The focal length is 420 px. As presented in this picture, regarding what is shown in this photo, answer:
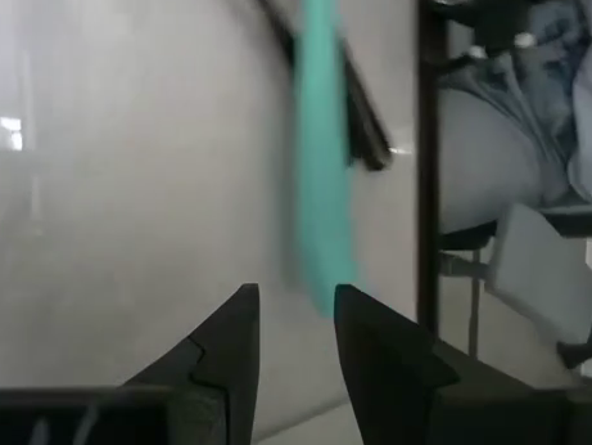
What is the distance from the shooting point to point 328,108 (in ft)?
0.441

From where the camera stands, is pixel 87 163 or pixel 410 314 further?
pixel 410 314

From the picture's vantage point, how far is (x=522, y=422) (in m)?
0.043

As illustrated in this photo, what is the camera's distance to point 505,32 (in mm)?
173

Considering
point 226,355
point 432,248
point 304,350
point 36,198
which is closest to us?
point 226,355

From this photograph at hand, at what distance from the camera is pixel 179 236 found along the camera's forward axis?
0.389ft

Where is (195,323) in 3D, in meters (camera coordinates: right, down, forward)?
(-0.031, 0.031, 0.123)

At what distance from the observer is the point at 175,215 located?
0.118m

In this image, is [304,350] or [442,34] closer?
[304,350]

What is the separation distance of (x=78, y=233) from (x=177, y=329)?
1.57 inches

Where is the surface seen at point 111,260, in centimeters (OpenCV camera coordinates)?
(-4.9, 1.0, 10.6)

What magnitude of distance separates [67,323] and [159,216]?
0.036 meters

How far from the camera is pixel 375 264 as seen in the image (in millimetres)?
179

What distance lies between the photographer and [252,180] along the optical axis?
0.442ft

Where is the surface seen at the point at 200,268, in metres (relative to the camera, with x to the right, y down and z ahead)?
(-0.029, 0.014, 0.124)

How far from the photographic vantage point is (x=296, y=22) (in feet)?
0.469

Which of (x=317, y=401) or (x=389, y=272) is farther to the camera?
(x=389, y=272)

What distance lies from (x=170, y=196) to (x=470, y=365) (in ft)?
0.281

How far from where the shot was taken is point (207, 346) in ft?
0.226

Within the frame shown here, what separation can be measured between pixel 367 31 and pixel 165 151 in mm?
101

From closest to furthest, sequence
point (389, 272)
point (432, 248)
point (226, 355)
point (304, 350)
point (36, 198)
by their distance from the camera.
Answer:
point (226, 355) < point (36, 198) < point (304, 350) < point (389, 272) < point (432, 248)

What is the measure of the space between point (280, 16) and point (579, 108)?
19.26 inches
